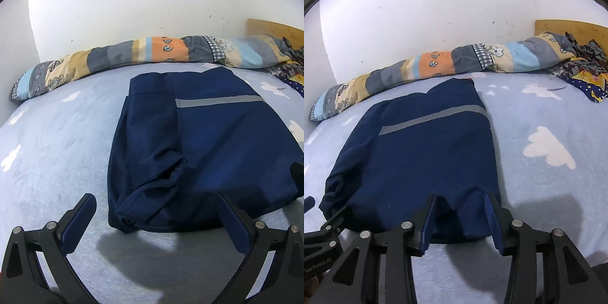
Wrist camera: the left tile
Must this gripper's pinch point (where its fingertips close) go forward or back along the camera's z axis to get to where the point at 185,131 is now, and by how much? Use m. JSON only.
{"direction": "forward", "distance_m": 0.041}

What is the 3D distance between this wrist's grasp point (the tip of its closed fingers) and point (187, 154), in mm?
53

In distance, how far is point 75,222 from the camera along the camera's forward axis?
0.071 meters

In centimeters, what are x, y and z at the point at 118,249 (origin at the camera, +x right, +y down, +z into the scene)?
(-3.3, 9.3, 11.3)

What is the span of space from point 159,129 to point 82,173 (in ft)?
0.396

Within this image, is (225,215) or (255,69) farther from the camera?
(255,69)

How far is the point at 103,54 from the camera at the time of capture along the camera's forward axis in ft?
1.725

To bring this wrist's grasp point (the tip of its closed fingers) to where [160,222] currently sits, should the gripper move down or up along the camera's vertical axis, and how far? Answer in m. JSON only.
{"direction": "down", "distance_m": 0.023}

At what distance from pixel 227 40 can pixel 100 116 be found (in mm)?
771

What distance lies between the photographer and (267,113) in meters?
0.171

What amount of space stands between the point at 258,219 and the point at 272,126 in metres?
0.131

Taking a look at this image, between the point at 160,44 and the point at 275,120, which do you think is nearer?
the point at 275,120

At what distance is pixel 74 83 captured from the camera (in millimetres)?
558

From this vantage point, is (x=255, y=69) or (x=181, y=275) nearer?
(x=181, y=275)

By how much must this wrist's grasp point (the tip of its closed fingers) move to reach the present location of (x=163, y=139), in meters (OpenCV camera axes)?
(0.007, -0.047, 0.000)

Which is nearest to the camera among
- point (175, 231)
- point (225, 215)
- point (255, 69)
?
point (225, 215)

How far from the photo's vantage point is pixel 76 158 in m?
0.200

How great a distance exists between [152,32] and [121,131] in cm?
111.3

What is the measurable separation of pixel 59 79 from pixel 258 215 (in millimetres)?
862

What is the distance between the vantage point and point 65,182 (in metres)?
0.171

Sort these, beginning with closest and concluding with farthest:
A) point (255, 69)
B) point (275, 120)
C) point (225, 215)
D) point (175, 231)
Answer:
point (225, 215) → point (175, 231) → point (275, 120) → point (255, 69)

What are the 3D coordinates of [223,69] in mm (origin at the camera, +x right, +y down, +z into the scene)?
(170, -200, 275)

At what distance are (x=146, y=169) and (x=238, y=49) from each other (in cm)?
78.0

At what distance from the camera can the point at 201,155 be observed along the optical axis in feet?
0.481

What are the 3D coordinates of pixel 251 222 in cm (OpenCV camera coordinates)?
(5.8, 4.1, 6.2)

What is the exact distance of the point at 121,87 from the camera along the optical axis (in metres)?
0.387

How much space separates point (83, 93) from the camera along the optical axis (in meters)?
0.419
